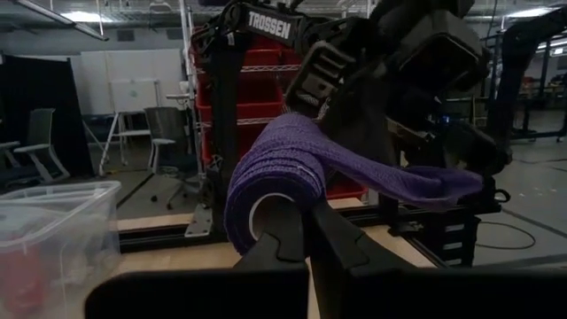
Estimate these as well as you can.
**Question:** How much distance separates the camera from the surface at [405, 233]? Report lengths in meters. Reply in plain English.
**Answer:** 0.585 metres from the camera.

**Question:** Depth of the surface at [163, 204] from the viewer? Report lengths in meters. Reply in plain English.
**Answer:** Close to 2.949 metres.

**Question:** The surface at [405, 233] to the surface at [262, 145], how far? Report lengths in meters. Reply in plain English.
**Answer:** Best guess: 0.557 metres.

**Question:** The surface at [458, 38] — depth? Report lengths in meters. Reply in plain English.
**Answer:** About 0.211 metres from the camera.

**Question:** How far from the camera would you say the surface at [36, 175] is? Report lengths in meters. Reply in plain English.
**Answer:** It's 2.560 metres away.

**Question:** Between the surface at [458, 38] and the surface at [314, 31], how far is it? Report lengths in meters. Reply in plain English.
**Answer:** Around 0.163 metres.

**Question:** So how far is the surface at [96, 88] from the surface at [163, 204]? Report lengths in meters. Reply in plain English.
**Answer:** approx 2.296 metres

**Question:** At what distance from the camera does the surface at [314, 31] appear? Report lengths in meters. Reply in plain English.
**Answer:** Its depth is about 0.330 metres.

